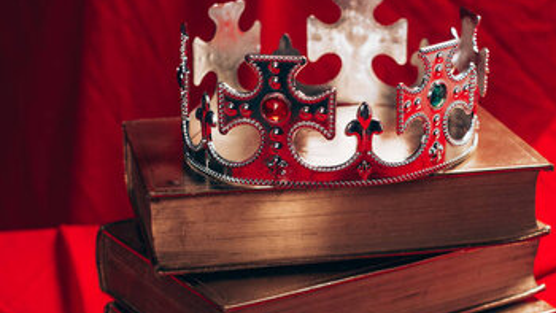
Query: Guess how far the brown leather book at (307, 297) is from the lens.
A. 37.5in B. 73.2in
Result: A
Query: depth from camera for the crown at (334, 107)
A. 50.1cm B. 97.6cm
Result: B
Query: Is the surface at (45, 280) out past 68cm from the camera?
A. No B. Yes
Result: B
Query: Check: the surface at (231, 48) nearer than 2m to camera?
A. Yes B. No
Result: A
